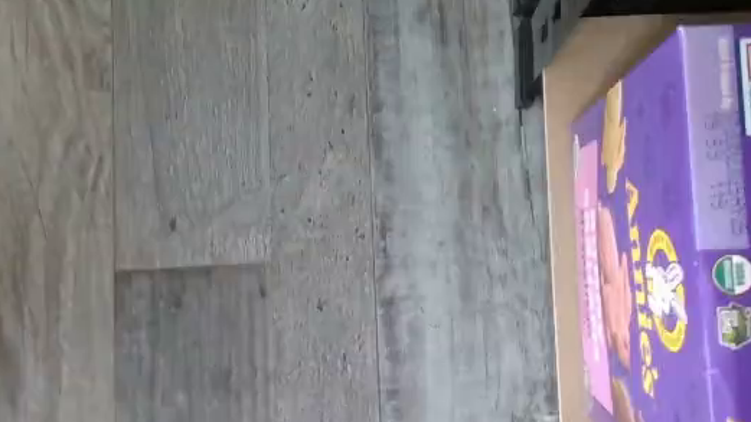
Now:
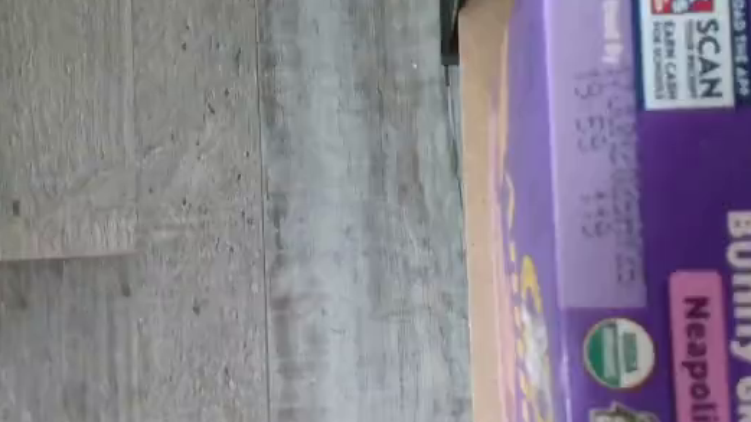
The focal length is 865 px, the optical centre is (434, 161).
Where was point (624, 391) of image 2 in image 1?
[737, 295]
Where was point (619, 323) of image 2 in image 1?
[733, 257]
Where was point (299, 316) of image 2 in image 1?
[402, 313]
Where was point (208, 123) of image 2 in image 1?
[328, 156]
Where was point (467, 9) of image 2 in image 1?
[550, 68]
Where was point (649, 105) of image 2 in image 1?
[748, 133]
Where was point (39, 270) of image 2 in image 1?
[192, 275]
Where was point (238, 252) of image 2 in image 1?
[353, 261]
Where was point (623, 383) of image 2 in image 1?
[736, 291]
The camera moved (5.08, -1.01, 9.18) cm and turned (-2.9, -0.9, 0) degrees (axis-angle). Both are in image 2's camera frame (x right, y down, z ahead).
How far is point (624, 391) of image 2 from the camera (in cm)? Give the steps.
Match in image 1: (737, 295)
Lens distortion: small
Corrected for the turn = (737, 295) rotated by (2.9, 0.9, 0) degrees = (750, 251)
Disparity in y = 251 − 391 = -140 px
Pixels from centre = 251 − 161 = 90 px
Depth = (focal length × move down − pixels from centre × move ahead) ÷ disparity = (865 × (-1.01) − 90 × 9.18) ÷ (-140) = (-873.65 − 826.2) ÷ (-140) = -1699.85 ÷ (-140) = 12.1 cm
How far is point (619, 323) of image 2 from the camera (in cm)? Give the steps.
Match in image 1: (733, 257)
Lens distortion: small
Corrected for the turn = (733, 257) rotated by (2.9, 0.9, 0) degrees = (747, 213)
Disparity in x = 747 − 619 = 128 px
Pixels from centre = 747 − 434 = 313 px
Depth = (focal length × move right − pixels from centre × move ahead) ÷ disparity = (865 × 5.08 − 313 × 9.18) ÷ 128 = (4394.2 − 2873.34) ÷ 128 = 1520.86 ÷ 128 = 11.9 cm
